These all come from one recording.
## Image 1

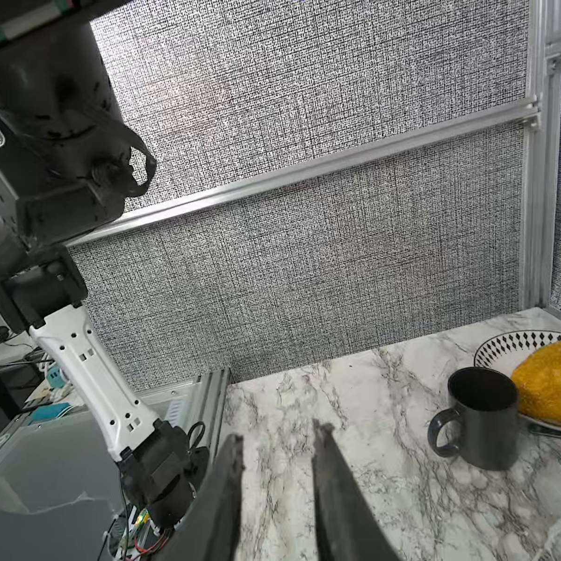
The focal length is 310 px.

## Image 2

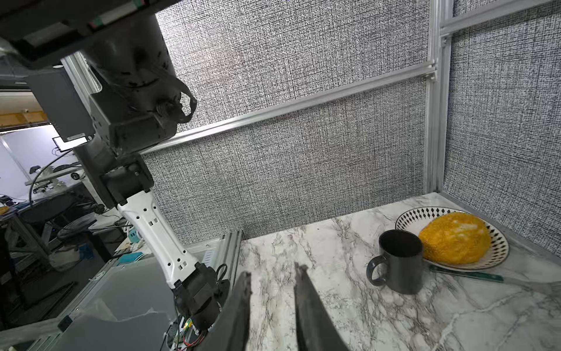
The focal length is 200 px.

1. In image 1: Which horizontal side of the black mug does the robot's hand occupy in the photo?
Left.
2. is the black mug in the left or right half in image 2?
Right.
